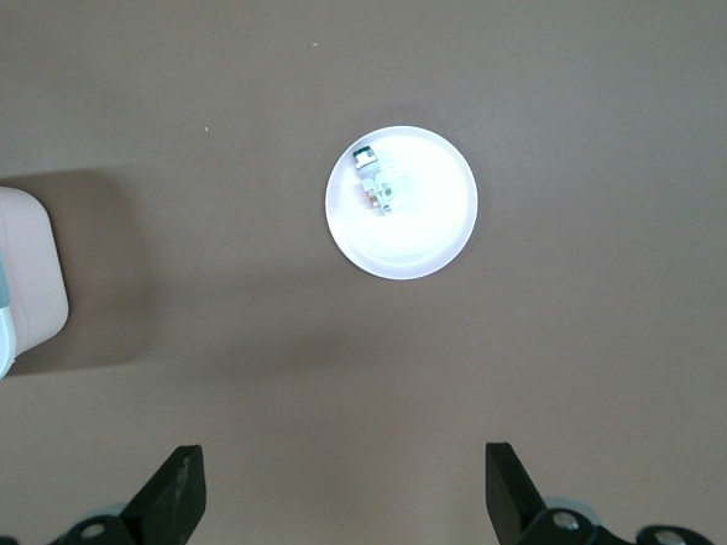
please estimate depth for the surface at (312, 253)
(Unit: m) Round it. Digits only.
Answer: 0.61
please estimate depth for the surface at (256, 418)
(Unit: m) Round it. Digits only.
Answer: 0.65
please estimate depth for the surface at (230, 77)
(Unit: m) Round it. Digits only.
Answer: 0.58
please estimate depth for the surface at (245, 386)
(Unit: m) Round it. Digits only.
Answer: 0.64
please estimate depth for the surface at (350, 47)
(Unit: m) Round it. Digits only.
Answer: 0.57
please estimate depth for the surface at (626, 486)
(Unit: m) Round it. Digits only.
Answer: 0.64
